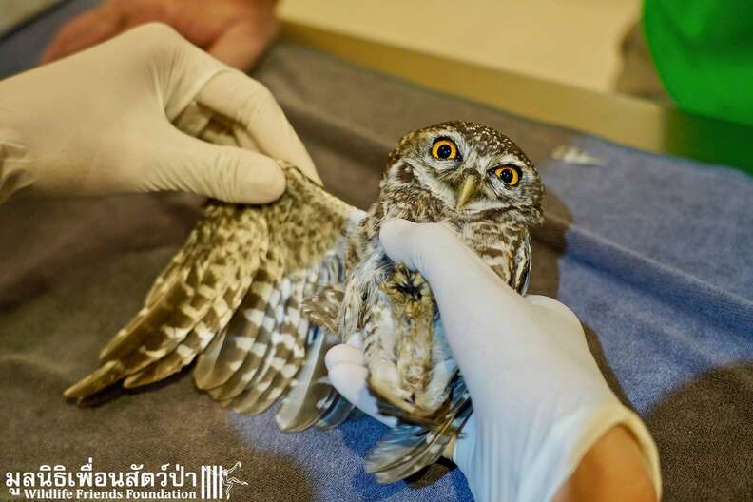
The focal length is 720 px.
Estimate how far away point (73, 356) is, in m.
0.314
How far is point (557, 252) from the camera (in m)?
0.338
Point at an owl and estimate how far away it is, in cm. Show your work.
Position in the image: (335, 296)
Endpoints: (65, 395), (540, 204)
Span in pixels = √((540 − 65)² + (395 − 204)²) = 512 px
Physical span ≈ 20.0 cm
Distance from the camera = focal length × physical span / span in pixels = 720 × 20.0 / 512 = 28.1 cm
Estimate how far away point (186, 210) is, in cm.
37.6
